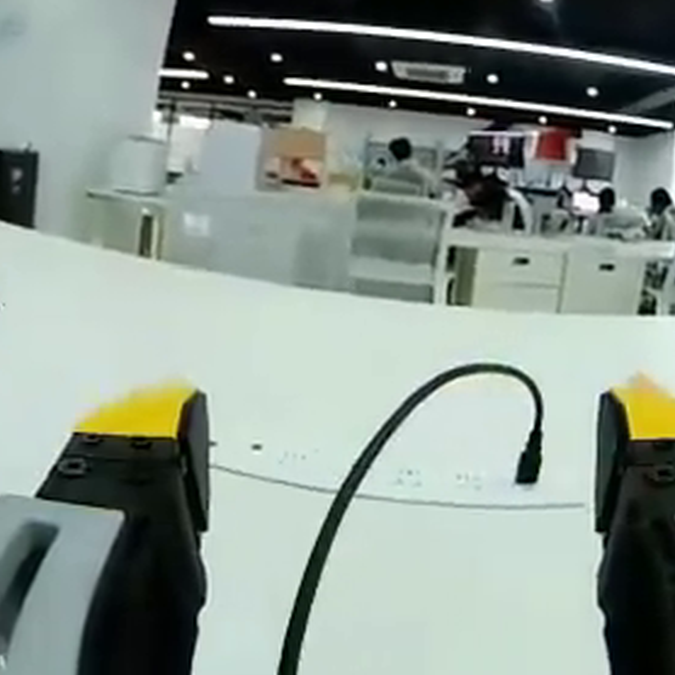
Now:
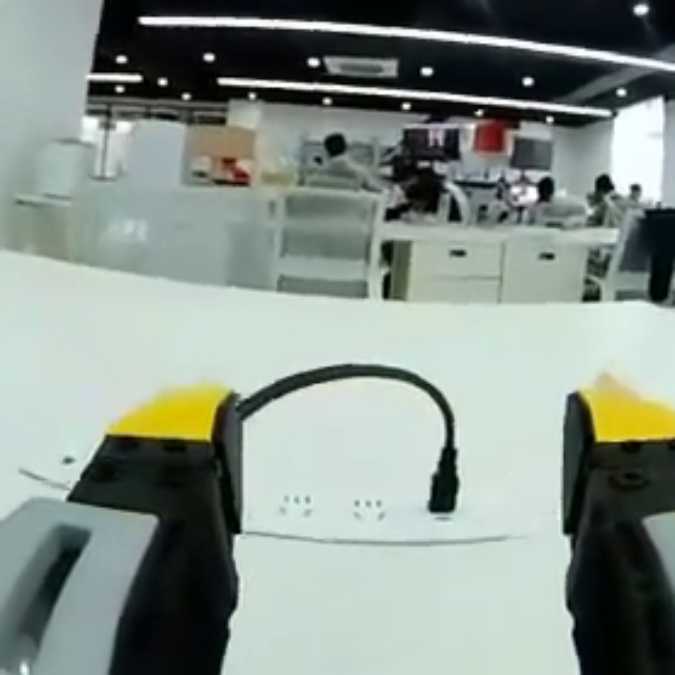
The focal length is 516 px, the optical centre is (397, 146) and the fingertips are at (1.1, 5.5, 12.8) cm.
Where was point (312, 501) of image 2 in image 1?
[421, 475]
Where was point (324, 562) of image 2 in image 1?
[422, 525]
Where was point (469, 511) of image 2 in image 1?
[547, 486]
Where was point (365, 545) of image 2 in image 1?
[468, 507]
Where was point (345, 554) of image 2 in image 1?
[448, 517]
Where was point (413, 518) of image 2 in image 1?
[504, 489]
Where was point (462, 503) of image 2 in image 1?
[542, 478]
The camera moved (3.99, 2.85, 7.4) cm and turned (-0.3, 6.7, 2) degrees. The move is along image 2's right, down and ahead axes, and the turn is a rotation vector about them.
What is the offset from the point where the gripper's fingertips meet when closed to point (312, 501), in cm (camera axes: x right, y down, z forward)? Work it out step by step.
In image 1: (421, 475)
Lens distortion: too large to triangulate
Estimated depth ≈ 25.5 cm
Right of the camera ≈ -5.2 cm
Down from the camera ≈ 21.5 cm
From the fingertips = (right, down, depth) - fingertips = (-5.2, 21.5, 25.5) - (1.1, 5.5, 12.8) = (-6.3, 16.0, 12.7) cm
Between the fingers? no
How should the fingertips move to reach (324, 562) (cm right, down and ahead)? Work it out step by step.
In image 1: (422, 525)
Lens distortion: too large to triangulate
Estimated depth ≈ 19.8 cm
Right of the camera ≈ -3.7 cm
Down from the camera ≈ 21.2 cm
From the fingertips = (right, down, depth) - fingertips = (-3.7, 21.2, 19.8) - (1.1, 5.5, 12.8) = (-4.8, 15.7, 7.0) cm
Between the fingers? no
